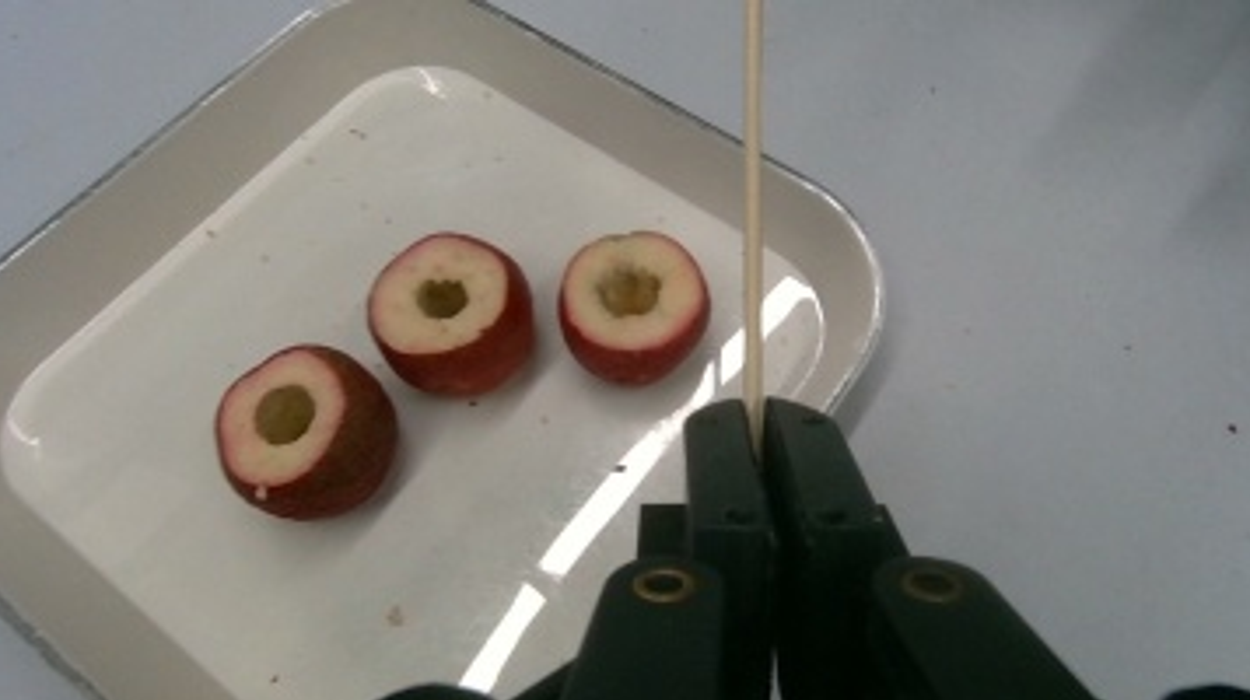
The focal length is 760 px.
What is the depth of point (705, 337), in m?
0.159
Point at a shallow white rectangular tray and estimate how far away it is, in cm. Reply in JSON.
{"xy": [411, 124], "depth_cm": 18.2}
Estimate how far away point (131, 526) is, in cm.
14.6
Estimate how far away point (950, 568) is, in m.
0.071
